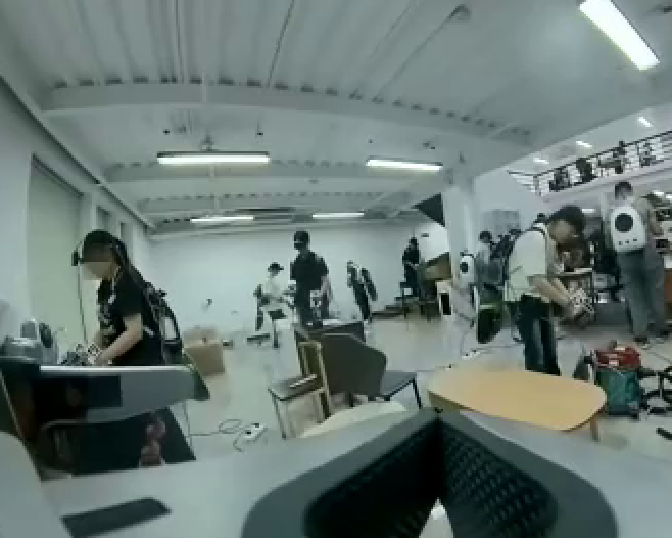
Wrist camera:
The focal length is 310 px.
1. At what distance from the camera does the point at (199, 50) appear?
Depth: 218.1 cm.
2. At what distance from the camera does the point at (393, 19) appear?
Depth: 191.8 cm.
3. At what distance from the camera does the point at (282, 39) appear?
Depth: 215.5 cm.
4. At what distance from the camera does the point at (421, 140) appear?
Depth: 416.7 cm.
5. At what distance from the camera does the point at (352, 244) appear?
Depth: 565.9 cm.
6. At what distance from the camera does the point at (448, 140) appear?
Depth: 410.8 cm.
